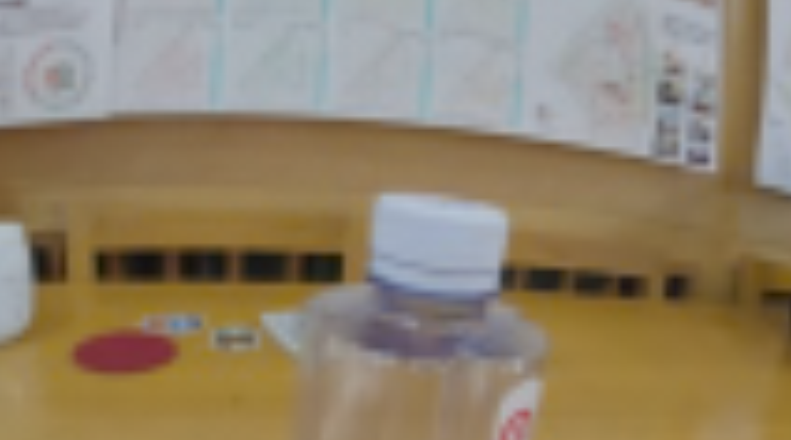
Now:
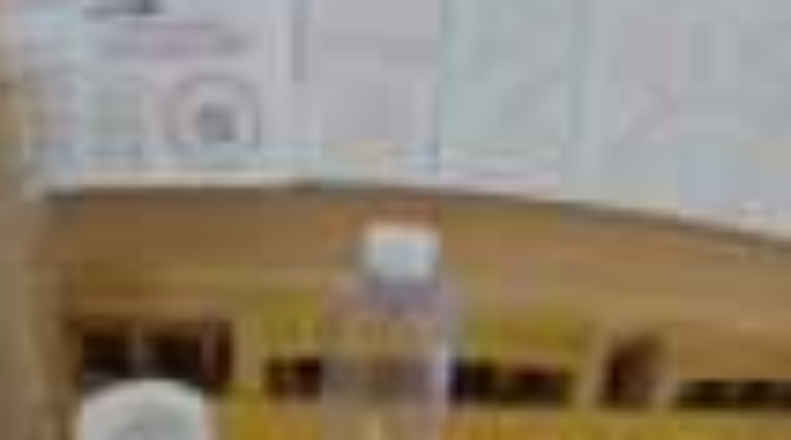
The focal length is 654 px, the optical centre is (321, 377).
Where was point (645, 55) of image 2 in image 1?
[380, 3]
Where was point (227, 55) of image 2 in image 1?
[70, 30]
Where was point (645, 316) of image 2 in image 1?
hidden
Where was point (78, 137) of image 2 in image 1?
out of view
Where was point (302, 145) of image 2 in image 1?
[120, 88]
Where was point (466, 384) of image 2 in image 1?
[262, 280]
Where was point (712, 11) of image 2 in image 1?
out of view
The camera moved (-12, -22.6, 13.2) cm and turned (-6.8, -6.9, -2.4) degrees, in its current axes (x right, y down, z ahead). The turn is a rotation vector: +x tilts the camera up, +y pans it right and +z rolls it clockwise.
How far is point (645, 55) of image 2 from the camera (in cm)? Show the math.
Same point in image 1: (380, 3)
Lens distortion: too large to triangulate
Depth: about 47.3 cm
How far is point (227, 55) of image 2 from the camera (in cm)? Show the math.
Same point in image 1: (70, 30)
Lens distortion: too large to triangulate
Depth: about 48.3 cm
